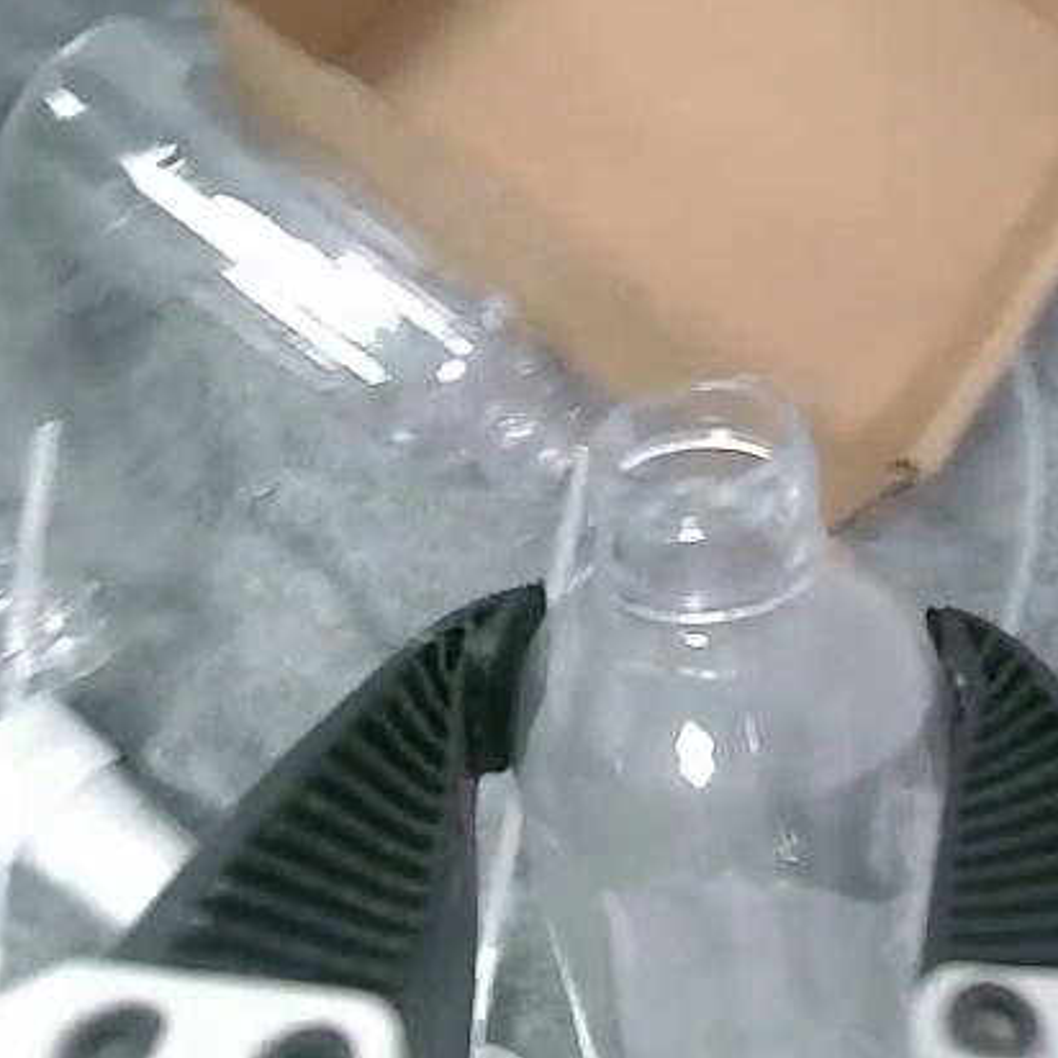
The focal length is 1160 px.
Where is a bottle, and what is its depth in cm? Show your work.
Pixel: (733, 720)
Edges: (517, 720), (946, 720)
Apparent size = 946 - 517 = 429 px
Real size ~ 4.3 cm
Distance = focal length * real size / apparent size = 1160 * 4.3 / 429 = 11.6 cm
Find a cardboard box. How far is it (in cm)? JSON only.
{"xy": [812, 155], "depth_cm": 27.2}
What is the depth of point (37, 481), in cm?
22.2
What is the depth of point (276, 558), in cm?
22.8
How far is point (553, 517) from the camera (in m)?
0.24
